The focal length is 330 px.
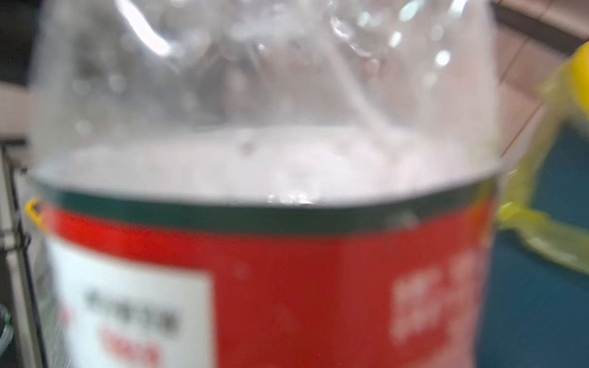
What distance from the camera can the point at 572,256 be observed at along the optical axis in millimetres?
232

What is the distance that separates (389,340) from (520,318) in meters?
0.26

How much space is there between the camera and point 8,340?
32.8cm

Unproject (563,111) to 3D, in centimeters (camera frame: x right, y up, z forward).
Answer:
(19.3, 5.0, 24.4)

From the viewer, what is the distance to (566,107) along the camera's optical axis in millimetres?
240

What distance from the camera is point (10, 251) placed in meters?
0.40

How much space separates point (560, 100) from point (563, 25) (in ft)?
1.24

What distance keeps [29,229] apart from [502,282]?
562mm

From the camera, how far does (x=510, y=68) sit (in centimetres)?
58.5

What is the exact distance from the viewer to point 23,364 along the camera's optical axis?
12.77 inches

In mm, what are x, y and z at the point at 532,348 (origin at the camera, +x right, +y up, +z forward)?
(212, -138, 308)

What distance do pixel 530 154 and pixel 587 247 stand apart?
10.7 centimetres

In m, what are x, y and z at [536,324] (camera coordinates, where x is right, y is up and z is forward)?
(0.209, -0.113, 0.298)

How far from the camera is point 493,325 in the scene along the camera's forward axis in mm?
345

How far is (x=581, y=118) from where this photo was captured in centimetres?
22.5

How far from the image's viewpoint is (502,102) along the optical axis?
0.61 metres

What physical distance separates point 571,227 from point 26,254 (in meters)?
0.56

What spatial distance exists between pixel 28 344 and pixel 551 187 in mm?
514
